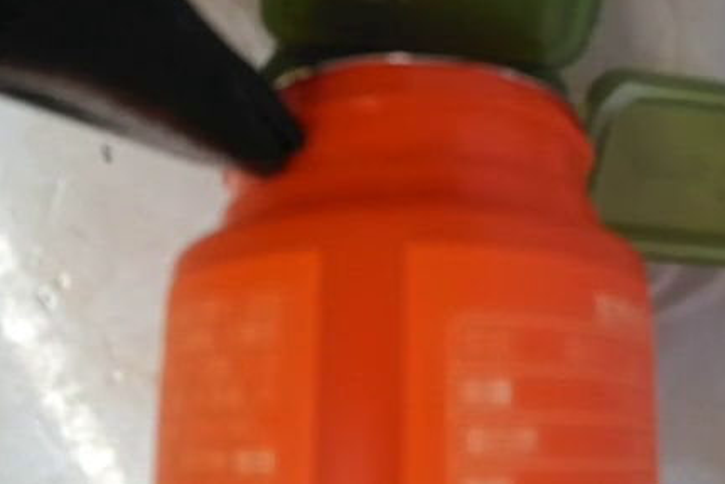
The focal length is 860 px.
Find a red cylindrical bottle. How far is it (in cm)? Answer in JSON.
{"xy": [410, 366], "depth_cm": 6.6}
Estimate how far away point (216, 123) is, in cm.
6.5
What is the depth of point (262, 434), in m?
0.068
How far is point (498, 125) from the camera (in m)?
0.080
